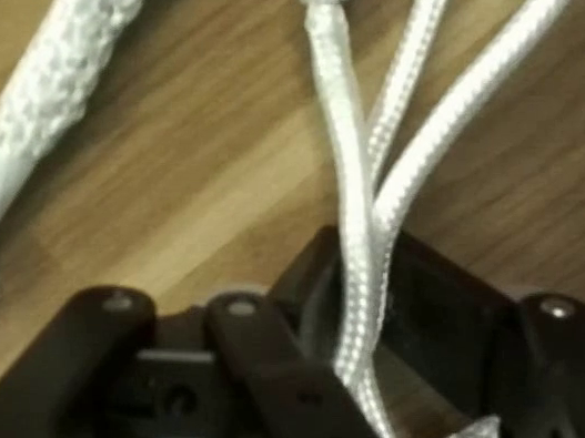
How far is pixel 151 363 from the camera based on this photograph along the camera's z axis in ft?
0.369

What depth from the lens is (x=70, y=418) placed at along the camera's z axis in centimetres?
10.0

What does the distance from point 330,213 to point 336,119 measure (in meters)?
0.020

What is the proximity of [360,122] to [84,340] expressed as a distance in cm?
7.3

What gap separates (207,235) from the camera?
16.6 centimetres

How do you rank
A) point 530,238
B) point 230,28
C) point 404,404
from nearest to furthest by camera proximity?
point 404,404, point 230,28, point 530,238

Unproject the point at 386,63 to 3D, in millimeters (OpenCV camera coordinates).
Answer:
(18, -31, 162)

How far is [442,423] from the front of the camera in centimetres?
13.7

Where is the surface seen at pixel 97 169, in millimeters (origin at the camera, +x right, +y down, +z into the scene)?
(-39, -10, 159)

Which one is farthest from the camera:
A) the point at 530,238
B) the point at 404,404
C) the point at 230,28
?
the point at 530,238

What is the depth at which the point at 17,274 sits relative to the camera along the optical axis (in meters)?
0.162

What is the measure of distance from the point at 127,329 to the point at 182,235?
5.0 centimetres

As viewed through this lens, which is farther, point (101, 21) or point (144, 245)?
point (144, 245)

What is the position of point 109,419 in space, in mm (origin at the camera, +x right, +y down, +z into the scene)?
(-23, 25, 100)

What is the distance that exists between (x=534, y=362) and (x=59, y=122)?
89mm

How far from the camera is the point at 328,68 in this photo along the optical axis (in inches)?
6.19

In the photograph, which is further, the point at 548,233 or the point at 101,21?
the point at 548,233

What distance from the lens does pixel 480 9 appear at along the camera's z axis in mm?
162

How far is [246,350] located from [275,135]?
0.195 feet

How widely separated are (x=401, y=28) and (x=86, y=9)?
62mm

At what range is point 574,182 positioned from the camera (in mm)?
175

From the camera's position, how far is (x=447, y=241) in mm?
174

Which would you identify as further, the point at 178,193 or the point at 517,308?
the point at 178,193
